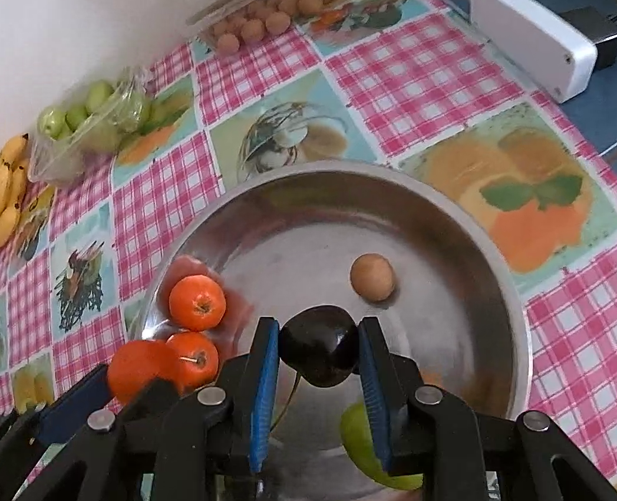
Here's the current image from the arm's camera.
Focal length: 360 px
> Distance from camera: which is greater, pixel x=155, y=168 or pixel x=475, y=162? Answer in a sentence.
When pixel x=155, y=168 and pixel x=475, y=162 are compared by camera distance, the farther is pixel x=155, y=168.
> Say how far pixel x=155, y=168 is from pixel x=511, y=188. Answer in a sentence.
Taking depth into account, pixel x=155, y=168 and pixel x=511, y=188 are 30.6 cm apart.
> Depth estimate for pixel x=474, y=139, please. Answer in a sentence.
The z-distance from the camera to pixel x=474, y=139 is 22.1 cm.
